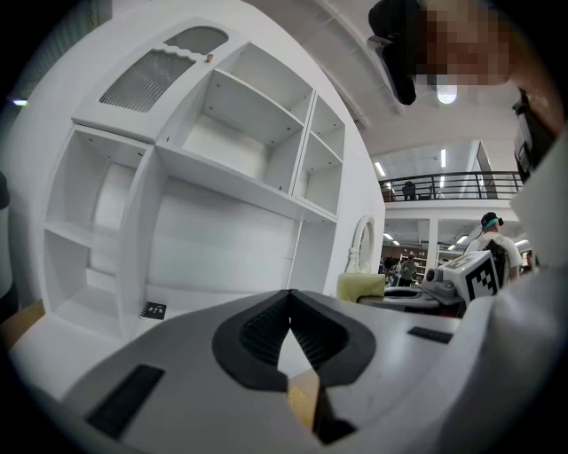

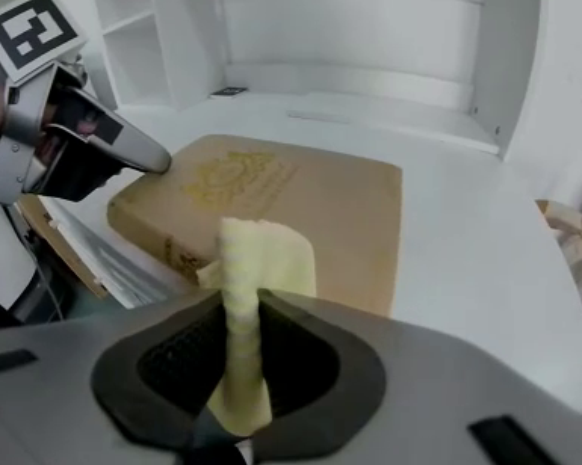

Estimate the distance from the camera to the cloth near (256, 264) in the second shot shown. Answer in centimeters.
10.4cm from the camera.
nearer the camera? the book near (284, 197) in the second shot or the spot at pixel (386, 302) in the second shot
Going with the spot at pixel (386, 302) in the second shot.
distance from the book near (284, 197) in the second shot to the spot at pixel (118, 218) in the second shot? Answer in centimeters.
Best guess: 14.3cm.
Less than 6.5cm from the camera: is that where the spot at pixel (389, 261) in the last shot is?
No.
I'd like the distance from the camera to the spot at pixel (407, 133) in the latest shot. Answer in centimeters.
The camera is 37.0cm from the spot at pixel (407, 133) in the latest shot.
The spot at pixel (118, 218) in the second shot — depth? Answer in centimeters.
About 16.2cm.
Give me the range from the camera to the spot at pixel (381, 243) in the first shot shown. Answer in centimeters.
The spot at pixel (381, 243) in the first shot shown sits about 191.8cm away.
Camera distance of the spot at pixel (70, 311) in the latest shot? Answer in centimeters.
Around 79.7cm.
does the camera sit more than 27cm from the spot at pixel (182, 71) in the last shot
Yes.
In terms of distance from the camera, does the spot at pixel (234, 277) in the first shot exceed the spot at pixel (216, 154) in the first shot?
Yes.
